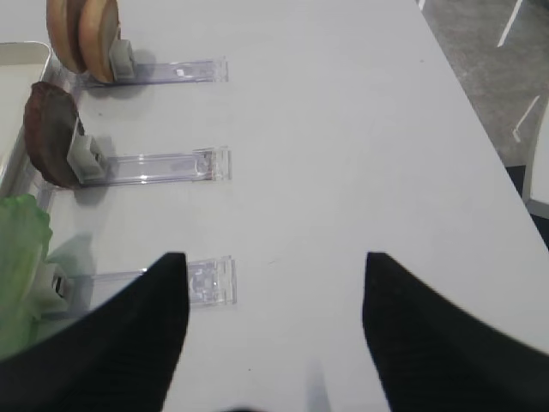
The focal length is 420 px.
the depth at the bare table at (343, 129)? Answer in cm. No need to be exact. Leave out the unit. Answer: 45
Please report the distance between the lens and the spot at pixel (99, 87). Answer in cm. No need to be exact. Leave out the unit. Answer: 49
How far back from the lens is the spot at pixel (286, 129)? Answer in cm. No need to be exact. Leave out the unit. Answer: 45
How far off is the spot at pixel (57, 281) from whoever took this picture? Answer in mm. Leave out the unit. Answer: 312
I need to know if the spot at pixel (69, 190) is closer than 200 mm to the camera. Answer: no
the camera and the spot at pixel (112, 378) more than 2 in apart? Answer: yes
